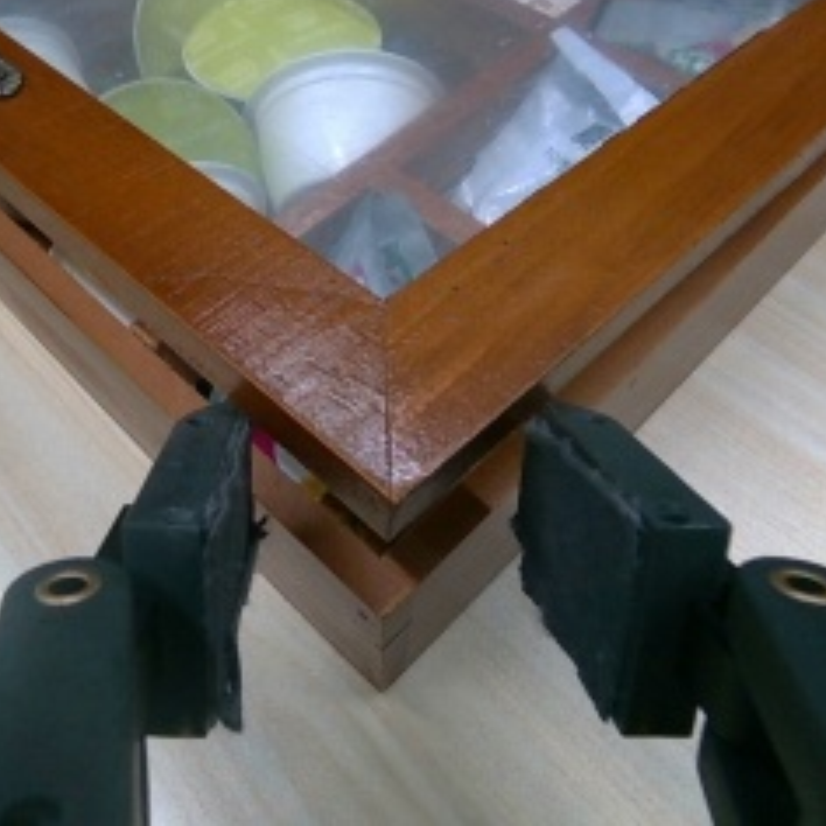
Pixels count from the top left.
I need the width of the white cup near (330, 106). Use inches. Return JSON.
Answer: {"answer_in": 1.6}
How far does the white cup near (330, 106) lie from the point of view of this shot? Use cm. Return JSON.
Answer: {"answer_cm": 17.2}
